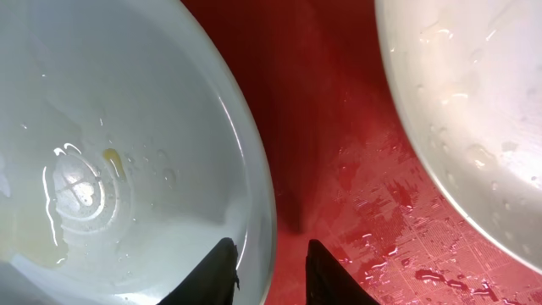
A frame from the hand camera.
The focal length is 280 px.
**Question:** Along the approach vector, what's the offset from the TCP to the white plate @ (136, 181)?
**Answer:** 2.6 cm ahead.

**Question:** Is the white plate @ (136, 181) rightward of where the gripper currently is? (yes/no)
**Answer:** No

